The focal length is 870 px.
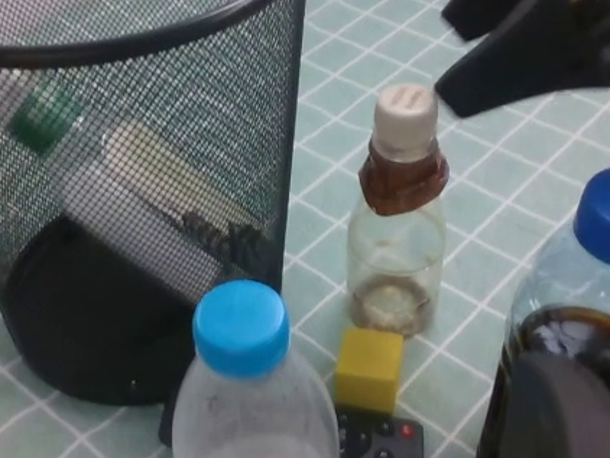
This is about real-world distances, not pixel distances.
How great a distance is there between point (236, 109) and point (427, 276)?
0.603 feet

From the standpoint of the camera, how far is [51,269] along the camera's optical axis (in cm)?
44.2

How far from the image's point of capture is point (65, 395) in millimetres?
514

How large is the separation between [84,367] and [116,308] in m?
0.053

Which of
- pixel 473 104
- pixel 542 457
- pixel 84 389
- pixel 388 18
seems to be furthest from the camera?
pixel 388 18

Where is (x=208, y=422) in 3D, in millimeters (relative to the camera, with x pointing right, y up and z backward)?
(-33, -66, -295)

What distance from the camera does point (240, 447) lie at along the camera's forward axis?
298 millimetres

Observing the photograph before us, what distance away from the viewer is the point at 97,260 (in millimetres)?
438

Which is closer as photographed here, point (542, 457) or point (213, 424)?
point (542, 457)

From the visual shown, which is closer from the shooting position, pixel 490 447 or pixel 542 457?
pixel 542 457

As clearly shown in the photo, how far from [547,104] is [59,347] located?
0.441 metres

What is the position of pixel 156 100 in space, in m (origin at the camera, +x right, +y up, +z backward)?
(-0.062, 0.054, -0.364)

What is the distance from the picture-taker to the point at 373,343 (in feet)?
1.661

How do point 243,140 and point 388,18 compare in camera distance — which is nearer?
point 243,140

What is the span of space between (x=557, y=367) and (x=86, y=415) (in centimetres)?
43.7

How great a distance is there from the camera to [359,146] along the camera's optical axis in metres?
0.689

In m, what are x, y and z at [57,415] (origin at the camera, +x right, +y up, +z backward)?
(-0.145, -0.110, -0.504)

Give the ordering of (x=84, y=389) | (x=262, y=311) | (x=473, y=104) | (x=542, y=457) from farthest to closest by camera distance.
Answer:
1. (x=84, y=389)
2. (x=473, y=104)
3. (x=262, y=311)
4. (x=542, y=457)

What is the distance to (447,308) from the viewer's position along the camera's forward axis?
0.570 m

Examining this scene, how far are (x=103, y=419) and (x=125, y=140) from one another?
19.7 centimetres

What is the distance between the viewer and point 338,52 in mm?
786

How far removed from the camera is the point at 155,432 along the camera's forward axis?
0.496m

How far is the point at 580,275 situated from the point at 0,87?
24.3cm
